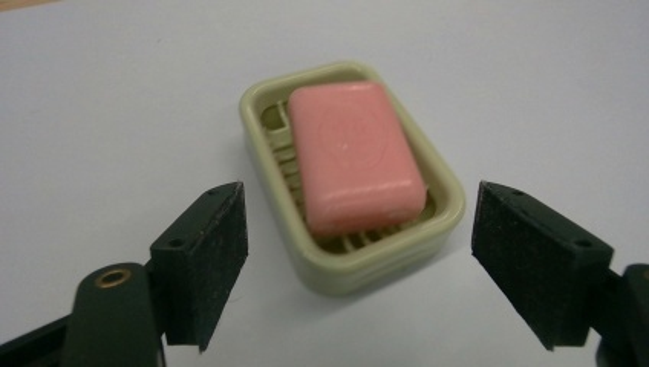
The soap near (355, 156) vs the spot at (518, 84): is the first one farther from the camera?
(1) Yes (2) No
2
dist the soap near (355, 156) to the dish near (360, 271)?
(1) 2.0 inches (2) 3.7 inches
1
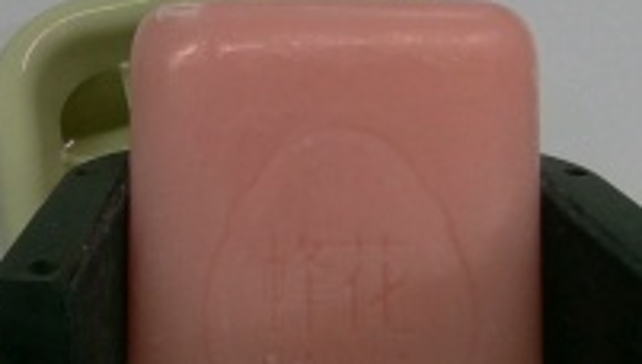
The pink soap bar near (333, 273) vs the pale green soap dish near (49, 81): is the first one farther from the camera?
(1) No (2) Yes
1
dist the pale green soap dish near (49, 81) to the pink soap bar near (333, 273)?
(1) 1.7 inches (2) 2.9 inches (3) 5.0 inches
2
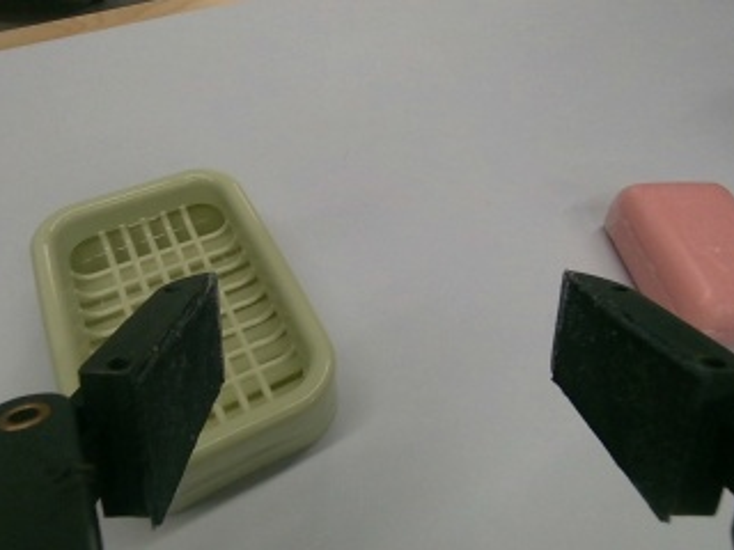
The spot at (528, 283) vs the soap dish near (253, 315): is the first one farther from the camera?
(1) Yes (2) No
1
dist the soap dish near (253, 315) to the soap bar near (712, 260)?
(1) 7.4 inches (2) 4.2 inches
1
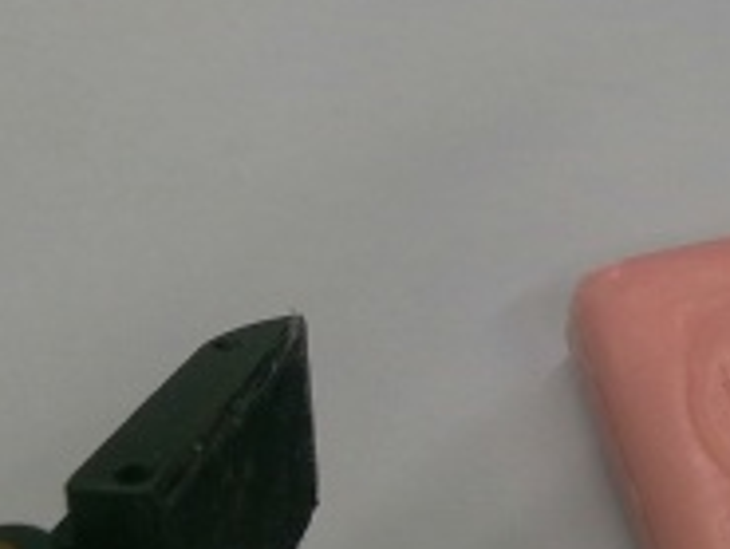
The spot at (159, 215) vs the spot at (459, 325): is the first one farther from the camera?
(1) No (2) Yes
2
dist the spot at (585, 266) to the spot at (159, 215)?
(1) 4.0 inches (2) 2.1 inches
1
